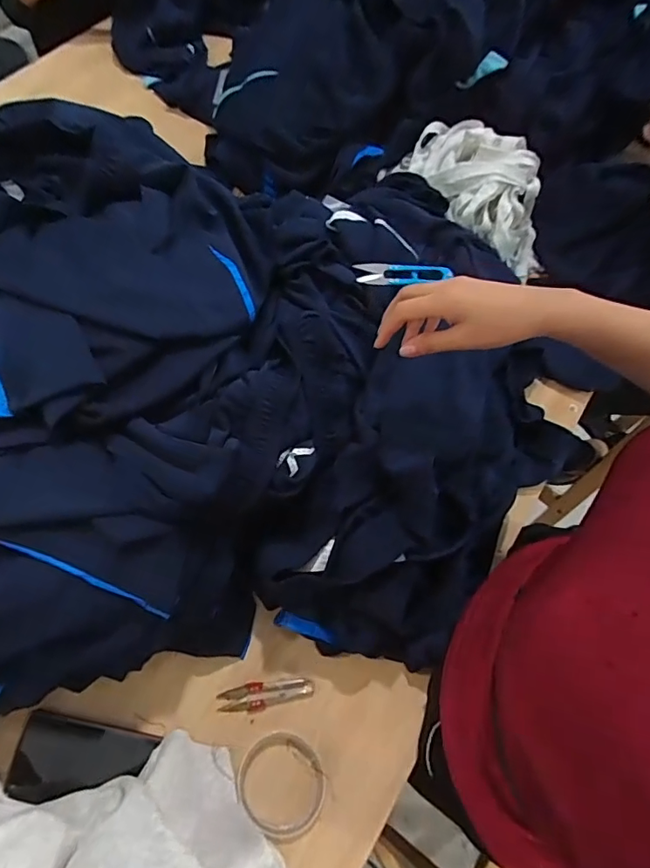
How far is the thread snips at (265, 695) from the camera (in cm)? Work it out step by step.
Edges: (217, 700), (314, 689)
Physical size ≈ 10.5 cm
Size in the image = sqrt((314 - 217)^2 + (700 - 689)^2) = 98 px
Focal length ≈ 490 px
Distance from the camera = focal length * physical size / size in the image = 490 * 10.5 / 98 = 52.5 cm
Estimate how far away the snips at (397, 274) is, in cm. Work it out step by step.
Edges: (356, 273), (453, 277)
Physical size ≈ 12.0 cm
Size in the image = sqrt((453 - 356)^2 + (277 - 273)^2) = 97 px
Distance from the camera = focal length * physical size / size in the image = 490 * 12.0 / 97 = 60.6 cm
